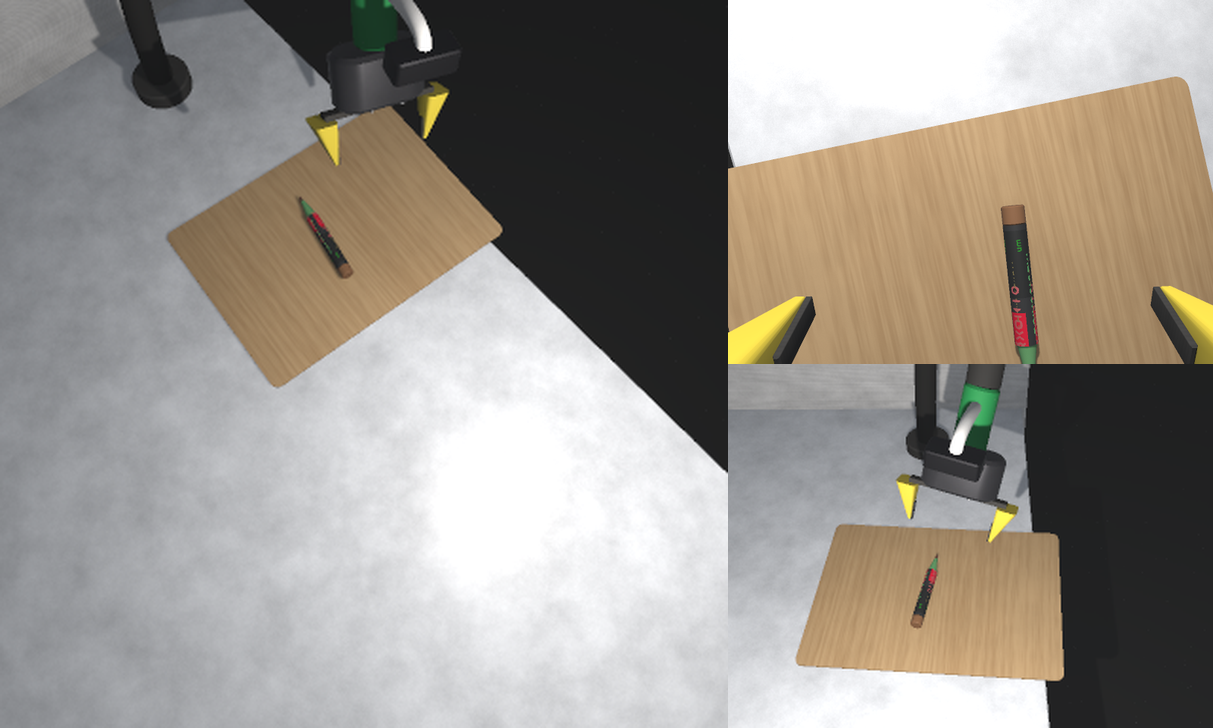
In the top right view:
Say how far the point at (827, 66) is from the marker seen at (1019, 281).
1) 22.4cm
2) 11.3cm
1
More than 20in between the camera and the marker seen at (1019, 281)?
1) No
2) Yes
1
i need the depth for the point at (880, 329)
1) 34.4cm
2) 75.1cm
1
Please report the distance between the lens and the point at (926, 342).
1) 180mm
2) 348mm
2
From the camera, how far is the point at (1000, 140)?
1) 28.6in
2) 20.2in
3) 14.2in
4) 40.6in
3
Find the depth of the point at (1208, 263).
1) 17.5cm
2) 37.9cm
2
